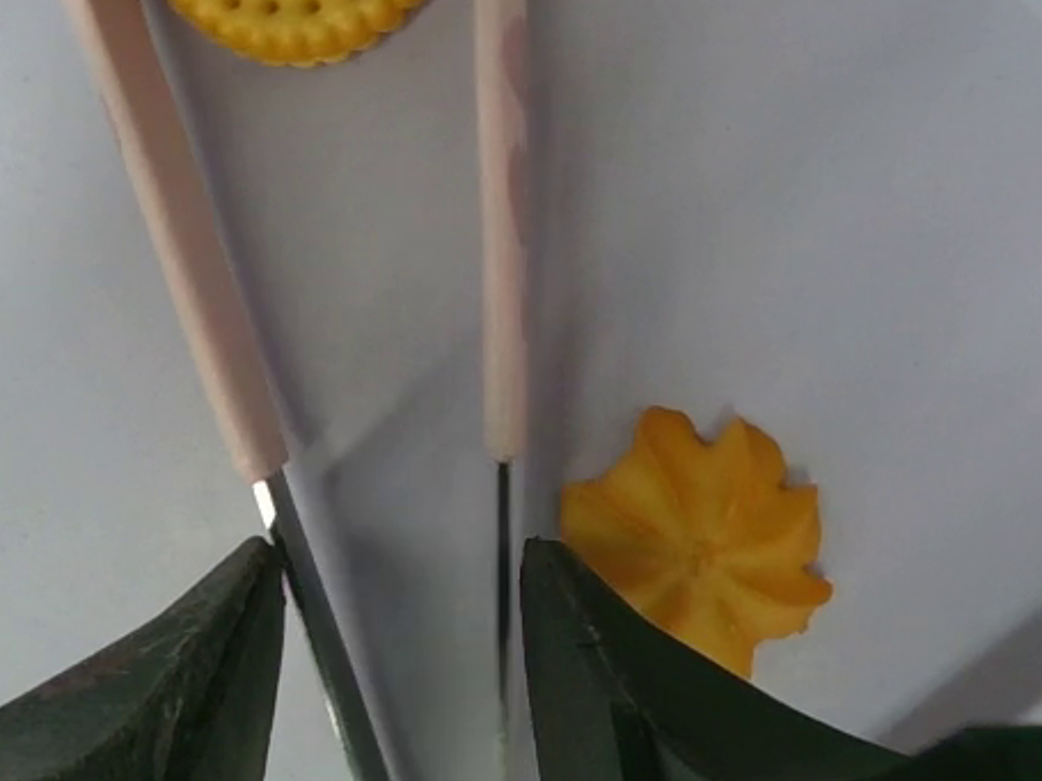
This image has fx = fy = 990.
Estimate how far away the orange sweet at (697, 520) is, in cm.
15.8
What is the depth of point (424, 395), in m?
0.161
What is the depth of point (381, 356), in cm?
16.0
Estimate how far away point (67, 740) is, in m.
0.075
